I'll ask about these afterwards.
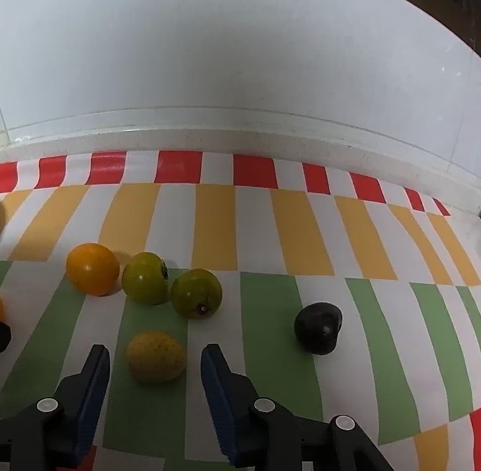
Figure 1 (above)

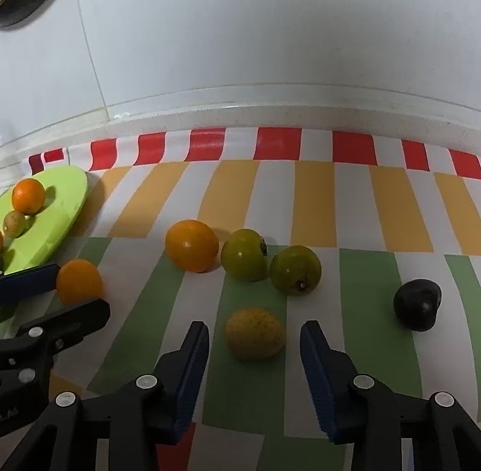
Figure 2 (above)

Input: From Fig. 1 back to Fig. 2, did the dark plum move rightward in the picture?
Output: yes
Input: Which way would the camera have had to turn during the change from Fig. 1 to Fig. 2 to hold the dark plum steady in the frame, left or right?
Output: right
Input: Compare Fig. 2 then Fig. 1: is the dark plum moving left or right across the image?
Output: left
